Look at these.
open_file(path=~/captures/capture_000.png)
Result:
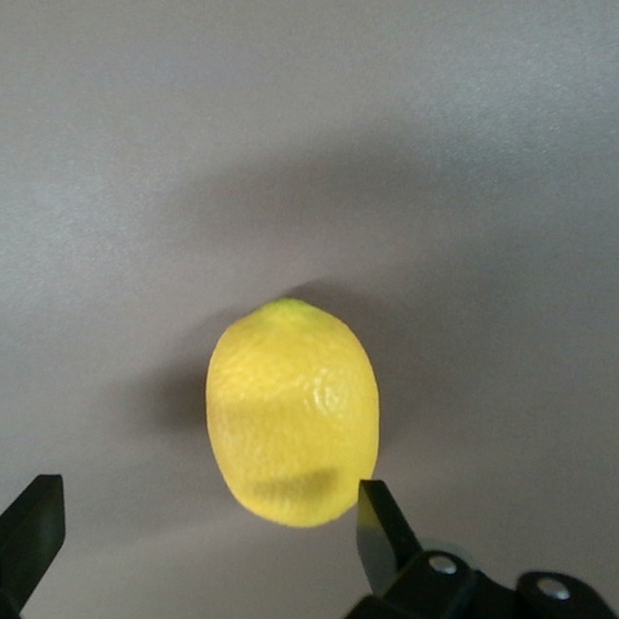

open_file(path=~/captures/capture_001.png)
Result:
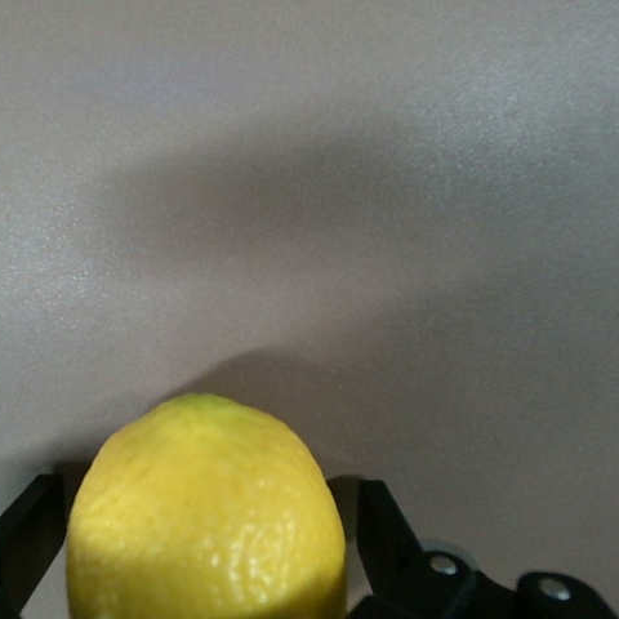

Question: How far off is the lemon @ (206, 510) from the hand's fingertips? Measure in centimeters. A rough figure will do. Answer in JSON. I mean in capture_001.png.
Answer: {"estimate_cm": 7}

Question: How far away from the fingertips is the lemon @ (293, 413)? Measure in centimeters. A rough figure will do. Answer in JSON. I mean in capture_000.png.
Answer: {"estimate_cm": 4}

